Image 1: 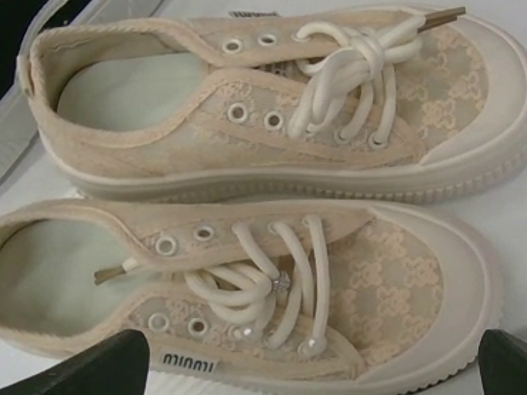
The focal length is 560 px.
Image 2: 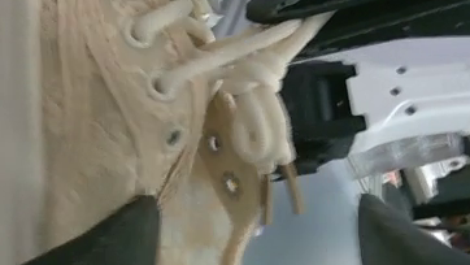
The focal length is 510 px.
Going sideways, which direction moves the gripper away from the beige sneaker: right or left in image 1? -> left
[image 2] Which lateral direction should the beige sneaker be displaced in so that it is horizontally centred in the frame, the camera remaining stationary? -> right
